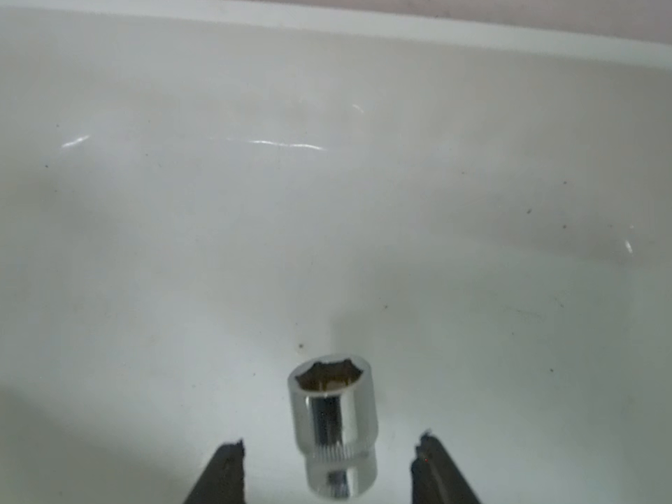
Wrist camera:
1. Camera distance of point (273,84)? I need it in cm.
13.5 cm or so.
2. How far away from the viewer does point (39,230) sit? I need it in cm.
Roughly 17.0 cm from the viewpoint.
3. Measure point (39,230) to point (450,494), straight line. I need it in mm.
It's about 162 mm.
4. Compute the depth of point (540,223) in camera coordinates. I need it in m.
Around 0.159 m.
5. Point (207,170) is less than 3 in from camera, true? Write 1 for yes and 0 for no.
0
